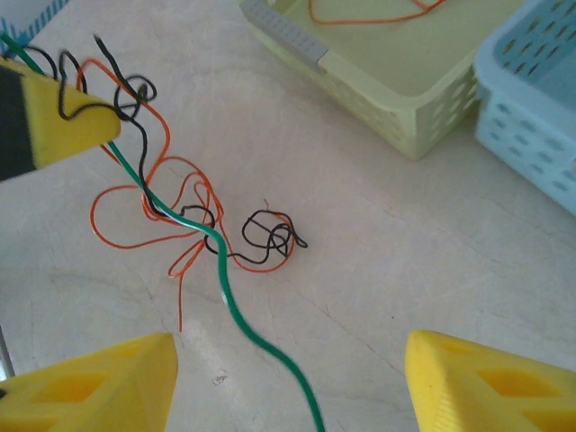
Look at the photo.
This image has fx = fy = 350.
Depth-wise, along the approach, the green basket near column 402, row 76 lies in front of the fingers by eight inches.
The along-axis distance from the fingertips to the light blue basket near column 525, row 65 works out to six inches.
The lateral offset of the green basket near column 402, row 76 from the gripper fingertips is three inches to the right.
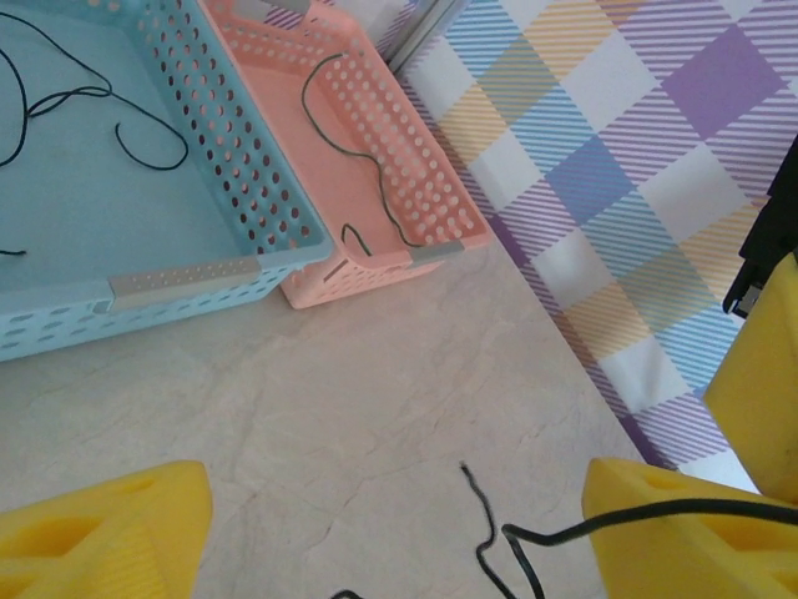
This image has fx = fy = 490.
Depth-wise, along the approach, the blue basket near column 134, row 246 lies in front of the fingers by nine inches.
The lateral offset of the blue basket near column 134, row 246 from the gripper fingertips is seven inches to the left.
